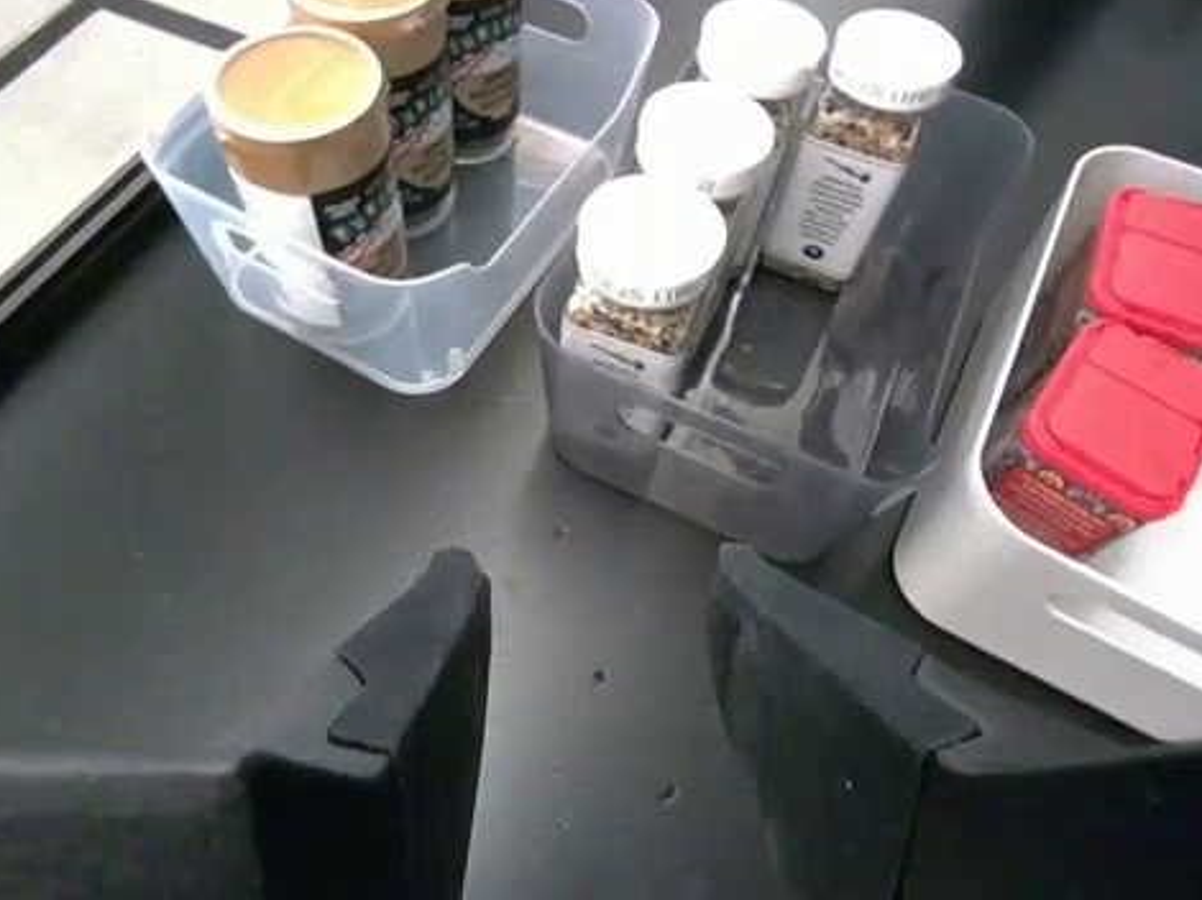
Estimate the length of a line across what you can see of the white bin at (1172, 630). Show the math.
Actual size ≈ 21.2 cm
Edge pixels: (1112, 149), (1112, 714)
Apparent size = 714 − 149 = 565 px
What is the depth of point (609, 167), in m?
0.404
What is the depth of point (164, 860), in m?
0.036
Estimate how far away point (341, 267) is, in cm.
29.2
